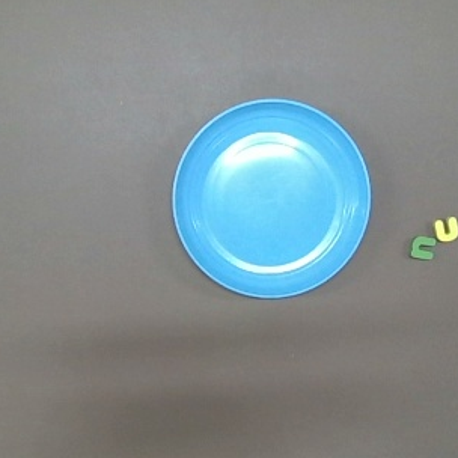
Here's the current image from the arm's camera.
### Can the hand, opened 4.3 inches, get around the blue plate at column 270, row 190? Format: JSON
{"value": false}

### depth from camera for the blue plate at column 270, row 190
(Unit: inches) Roughly is fine. Format: JSON
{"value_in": 24}

